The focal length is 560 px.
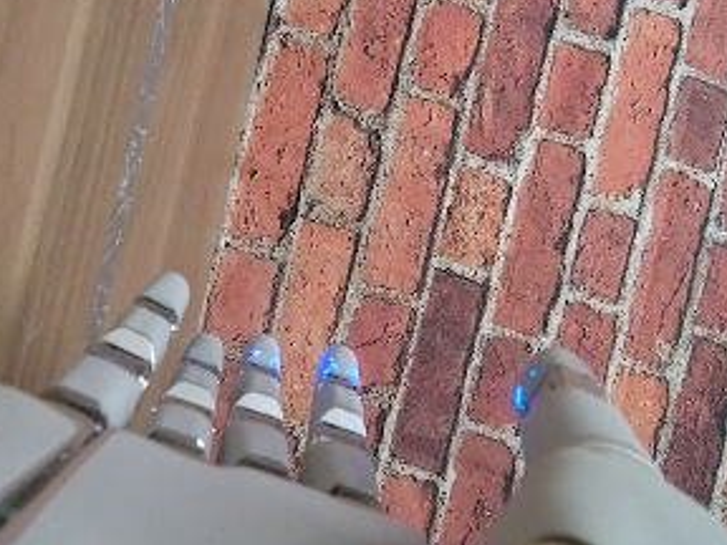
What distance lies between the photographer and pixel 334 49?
22.63 inches

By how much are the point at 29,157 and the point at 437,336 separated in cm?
42.3

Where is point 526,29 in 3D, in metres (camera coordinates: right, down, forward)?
(0.158, -0.221, 0.604)

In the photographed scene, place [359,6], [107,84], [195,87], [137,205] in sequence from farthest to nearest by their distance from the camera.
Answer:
1. [359,6]
2. [195,87]
3. [137,205]
4. [107,84]

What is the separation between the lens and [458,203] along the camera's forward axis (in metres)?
0.572

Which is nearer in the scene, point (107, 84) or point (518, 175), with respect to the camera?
point (107, 84)

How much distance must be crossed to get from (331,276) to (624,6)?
0.392m

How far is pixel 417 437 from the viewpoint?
540mm

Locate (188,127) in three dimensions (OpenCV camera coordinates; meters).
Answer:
(-0.114, -0.085, 0.363)

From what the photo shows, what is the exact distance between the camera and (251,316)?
1.743ft

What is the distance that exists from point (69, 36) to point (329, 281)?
1.197 ft

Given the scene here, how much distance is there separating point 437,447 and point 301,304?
186mm

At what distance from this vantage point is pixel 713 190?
2.022 ft

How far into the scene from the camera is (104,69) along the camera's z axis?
0.230 m

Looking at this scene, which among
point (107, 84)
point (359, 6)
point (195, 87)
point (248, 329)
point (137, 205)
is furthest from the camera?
point (359, 6)

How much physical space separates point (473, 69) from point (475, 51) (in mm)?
17

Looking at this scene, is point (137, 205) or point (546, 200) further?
point (546, 200)

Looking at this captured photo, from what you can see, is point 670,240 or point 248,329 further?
point 670,240

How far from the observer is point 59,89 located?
0.197 metres

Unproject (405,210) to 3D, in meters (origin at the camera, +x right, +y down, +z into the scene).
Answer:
(0.038, -0.053, 0.564)

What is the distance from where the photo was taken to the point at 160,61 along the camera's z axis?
29.1 centimetres

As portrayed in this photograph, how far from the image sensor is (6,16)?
0.162 meters

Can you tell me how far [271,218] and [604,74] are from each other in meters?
0.362
